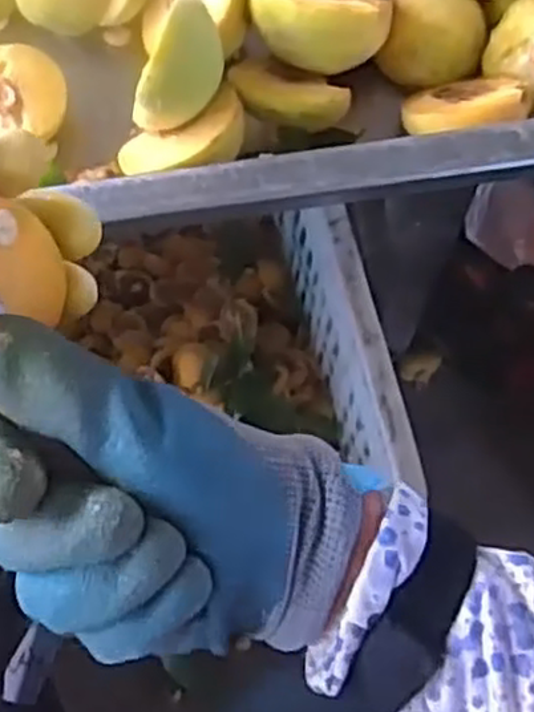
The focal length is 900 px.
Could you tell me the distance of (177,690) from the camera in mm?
738

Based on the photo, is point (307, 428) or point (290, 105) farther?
point (307, 428)

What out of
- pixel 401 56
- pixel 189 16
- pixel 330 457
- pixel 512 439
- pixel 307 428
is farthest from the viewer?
pixel 512 439

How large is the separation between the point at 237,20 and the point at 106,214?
115mm

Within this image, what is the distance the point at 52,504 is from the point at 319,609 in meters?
0.094

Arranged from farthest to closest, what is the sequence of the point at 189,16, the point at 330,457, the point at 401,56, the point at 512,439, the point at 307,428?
1. the point at 512,439
2. the point at 307,428
3. the point at 401,56
4. the point at 189,16
5. the point at 330,457

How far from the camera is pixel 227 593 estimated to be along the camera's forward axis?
293 millimetres

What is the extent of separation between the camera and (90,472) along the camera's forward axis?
11.17 inches

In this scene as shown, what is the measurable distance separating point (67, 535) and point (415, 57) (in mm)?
283

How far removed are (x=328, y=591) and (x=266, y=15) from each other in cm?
24.6

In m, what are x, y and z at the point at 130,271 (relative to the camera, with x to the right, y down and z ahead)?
(-0.118, -0.074, 0.773)

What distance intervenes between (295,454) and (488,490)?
518 millimetres

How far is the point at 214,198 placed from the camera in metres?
0.381

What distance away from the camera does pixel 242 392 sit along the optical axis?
25.38 inches

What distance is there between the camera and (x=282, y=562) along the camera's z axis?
296 mm

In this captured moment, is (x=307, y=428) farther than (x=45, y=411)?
Yes

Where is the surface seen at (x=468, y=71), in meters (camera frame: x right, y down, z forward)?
(0.099, -0.140, 0.438)

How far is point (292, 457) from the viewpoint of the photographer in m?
0.304

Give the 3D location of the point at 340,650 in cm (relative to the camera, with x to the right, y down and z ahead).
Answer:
(2.3, 9.3, 30.1)

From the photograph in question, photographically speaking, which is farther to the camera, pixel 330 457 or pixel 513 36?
pixel 513 36

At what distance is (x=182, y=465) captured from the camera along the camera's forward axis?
11.09 inches

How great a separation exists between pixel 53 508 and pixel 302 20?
238 mm

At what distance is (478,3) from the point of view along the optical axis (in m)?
0.437
